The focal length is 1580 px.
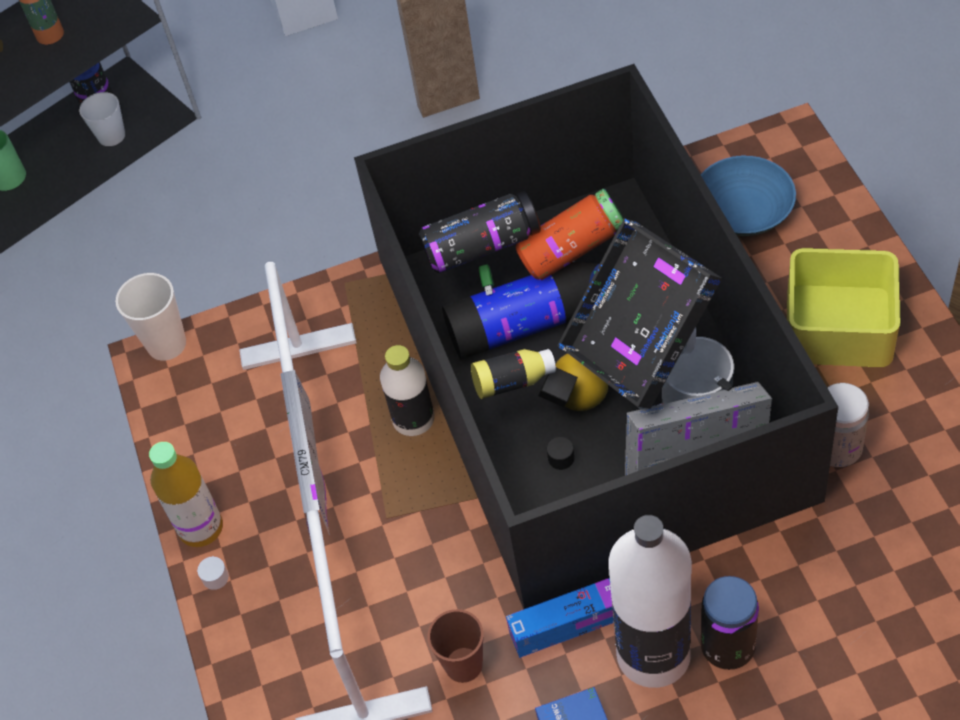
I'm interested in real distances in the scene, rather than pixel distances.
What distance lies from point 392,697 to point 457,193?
71.4 cm

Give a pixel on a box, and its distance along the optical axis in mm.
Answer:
[692, 424], 1910 mm

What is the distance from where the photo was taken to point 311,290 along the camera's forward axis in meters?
2.253

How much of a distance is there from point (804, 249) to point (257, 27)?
6.656 feet

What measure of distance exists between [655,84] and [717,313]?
151.8 cm

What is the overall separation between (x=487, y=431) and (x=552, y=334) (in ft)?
0.574

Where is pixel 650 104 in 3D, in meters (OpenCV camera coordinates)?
(0.225, -0.337, 2.088)

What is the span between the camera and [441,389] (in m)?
1.998

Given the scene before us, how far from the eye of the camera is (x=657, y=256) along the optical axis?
74.48 inches

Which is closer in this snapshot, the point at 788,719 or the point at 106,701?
the point at 788,719

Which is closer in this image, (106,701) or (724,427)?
(724,427)

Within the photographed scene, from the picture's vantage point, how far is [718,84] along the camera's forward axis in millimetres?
3508

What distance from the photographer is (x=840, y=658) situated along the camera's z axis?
1.856m

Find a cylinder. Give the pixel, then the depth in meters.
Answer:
(560, 453), 2.021 meters

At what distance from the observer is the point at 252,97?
363.9 centimetres

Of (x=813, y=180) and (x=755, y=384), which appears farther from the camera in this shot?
(x=813, y=180)

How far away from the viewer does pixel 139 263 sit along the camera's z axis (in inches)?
133.53

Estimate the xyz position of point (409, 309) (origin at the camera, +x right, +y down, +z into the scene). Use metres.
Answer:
(-0.092, -0.066, 2.056)

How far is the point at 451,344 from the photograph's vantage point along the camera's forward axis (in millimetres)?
2170
